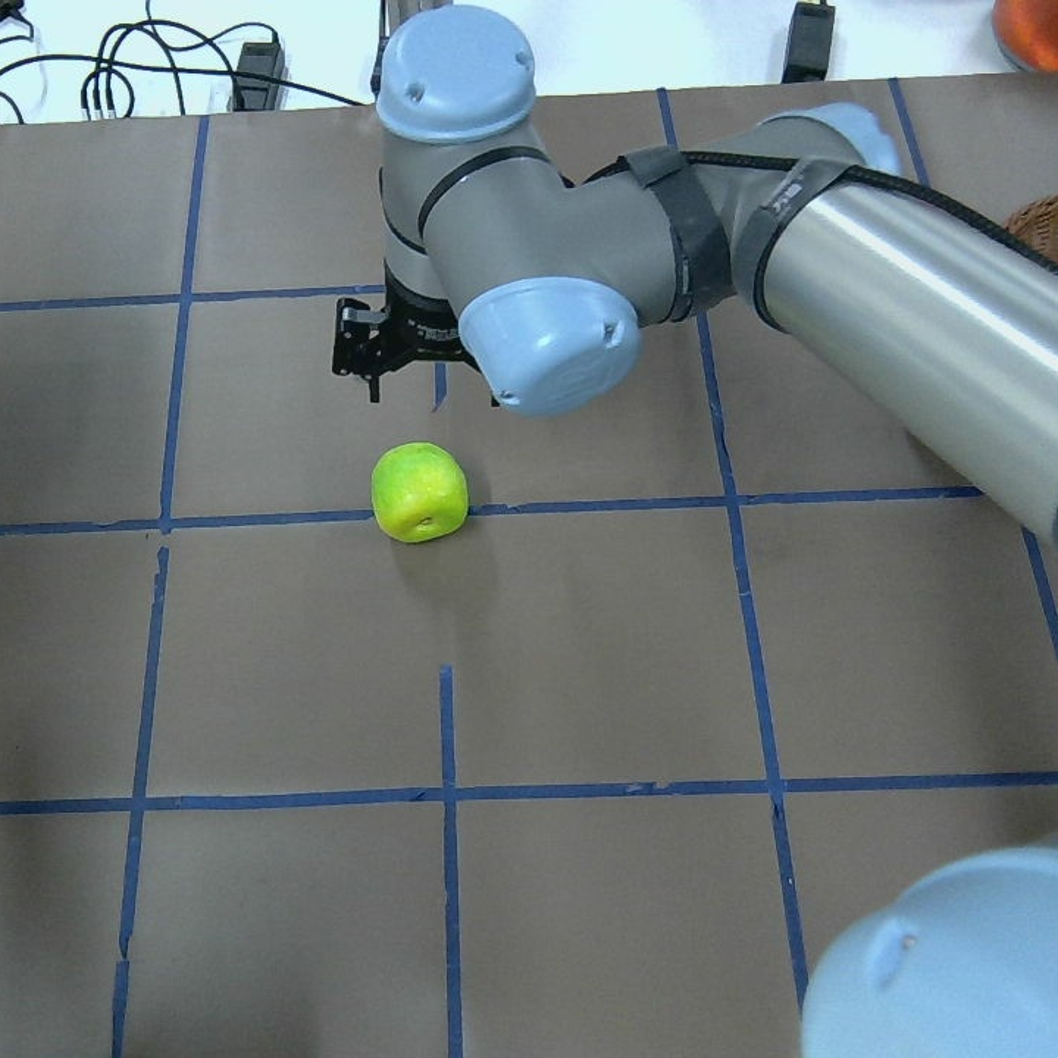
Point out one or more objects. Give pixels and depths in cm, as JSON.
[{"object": "black cables bundle", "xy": [105, 74], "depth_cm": 118.9}]
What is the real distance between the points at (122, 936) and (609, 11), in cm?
112.7
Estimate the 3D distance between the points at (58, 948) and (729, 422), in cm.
69.0
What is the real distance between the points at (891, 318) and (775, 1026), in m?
0.528
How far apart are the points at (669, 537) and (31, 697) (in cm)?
54.2
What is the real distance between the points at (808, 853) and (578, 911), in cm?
17.5
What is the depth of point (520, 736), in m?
0.800
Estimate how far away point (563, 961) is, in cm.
73.1
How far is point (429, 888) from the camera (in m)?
0.760
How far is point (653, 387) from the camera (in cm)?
92.4
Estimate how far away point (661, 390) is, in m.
0.921
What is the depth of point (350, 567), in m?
0.866
